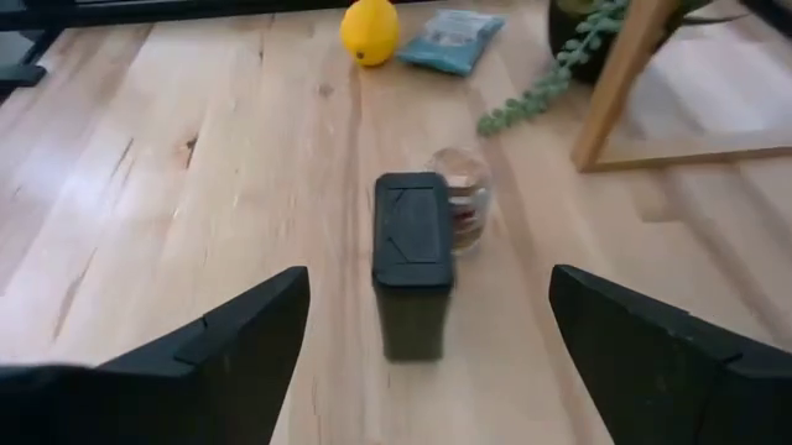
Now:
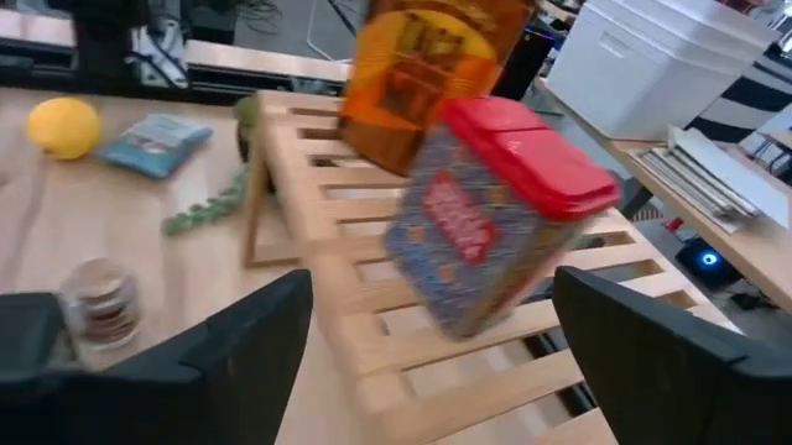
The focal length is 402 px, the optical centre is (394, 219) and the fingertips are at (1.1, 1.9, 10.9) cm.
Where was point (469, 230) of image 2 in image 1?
out of view
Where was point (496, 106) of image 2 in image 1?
out of view
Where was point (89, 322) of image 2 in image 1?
[451, 219]
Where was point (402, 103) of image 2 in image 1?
out of view
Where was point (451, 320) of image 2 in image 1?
out of view
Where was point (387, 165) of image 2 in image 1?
out of view
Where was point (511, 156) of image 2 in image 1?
out of view
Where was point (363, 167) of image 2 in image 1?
out of view
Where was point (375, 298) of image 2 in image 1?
out of view
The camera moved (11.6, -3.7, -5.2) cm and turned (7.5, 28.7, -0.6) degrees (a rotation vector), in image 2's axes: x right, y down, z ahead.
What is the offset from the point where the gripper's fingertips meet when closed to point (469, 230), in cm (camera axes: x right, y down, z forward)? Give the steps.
Same point in image 1: out of view, so can't triangulate
Estimated depth ≈ 15.1 cm
Right of the camera = (x - centre x) * depth / focal length = (469 - 394) * 15.1 / 402 = 2.8 cm
Down from the camera = (y - centre y) * depth / focal length = (230 - 219) * 15.1 / 402 = 0.4 cm
Offset = (right, down, depth) - fingertips = (2.8, 0.4, 15.1) - (1.1, 1.9, 10.9) = (1.7, -1.5, 4.2) cm
Would the fingertips close on that exact spot? no
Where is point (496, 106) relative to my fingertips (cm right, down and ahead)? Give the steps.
Same point in image 1: out of view, so can't triangulate
Estimated depth ≈ 15.7 cm
Right of the camera = (x - centre x) * depth / focal length = (496 - 394) * 15.7 / 402 = 4.0 cm
Down from the camera = (y - centre y) * depth / focal length = (106 - 219) * 15.7 / 402 = -4.4 cm
Offset = (right, down, depth) - fingertips = (4.0, -4.4, 15.7) - (1.1, 1.9, 10.9) = (2.9, -6.3, 4.8) cm
Would the fingertips close on that exact spot? no
